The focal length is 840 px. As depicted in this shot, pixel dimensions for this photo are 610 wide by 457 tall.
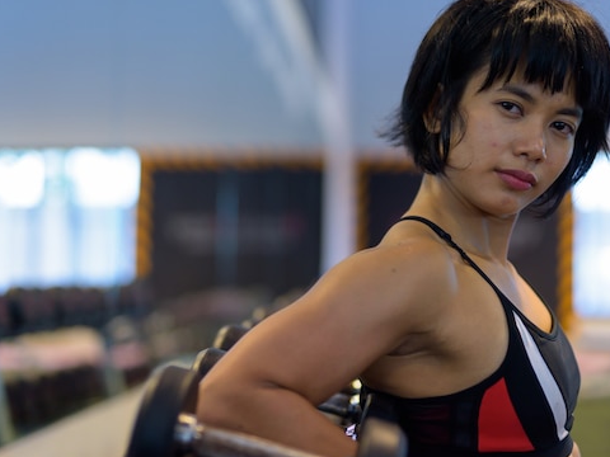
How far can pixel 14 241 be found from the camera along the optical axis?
3.40 meters

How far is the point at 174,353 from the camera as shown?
263 inches

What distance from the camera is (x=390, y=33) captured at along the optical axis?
485 cm

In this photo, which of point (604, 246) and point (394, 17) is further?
point (604, 246)

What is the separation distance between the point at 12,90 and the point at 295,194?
6176 mm

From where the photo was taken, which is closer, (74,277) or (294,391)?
(294,391)

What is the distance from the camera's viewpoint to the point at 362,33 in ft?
23.3

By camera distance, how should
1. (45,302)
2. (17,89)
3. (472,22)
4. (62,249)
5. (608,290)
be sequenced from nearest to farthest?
(472,22) < (17,89) < (45,302) < (62,249) < (608,290)

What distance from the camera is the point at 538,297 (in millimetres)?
1042

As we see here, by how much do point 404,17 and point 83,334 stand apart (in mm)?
3874

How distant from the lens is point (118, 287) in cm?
518

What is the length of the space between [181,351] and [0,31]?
4549mm

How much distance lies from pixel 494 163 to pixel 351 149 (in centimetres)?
819

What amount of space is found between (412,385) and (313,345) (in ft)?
0.47

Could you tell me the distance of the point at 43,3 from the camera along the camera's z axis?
319cm

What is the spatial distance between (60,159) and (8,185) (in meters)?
0.96

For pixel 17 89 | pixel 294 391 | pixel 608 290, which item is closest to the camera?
pixel 294 391

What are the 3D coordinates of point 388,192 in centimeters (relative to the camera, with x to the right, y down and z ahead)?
(88, -38, 893)

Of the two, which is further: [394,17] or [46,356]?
[46,356]

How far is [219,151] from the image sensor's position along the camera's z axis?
335 inches

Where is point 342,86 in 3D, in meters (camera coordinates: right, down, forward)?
(0.35, -1.34, 7.95)

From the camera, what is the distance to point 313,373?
691mm

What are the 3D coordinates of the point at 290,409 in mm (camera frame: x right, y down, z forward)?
(-12, 147, 683)
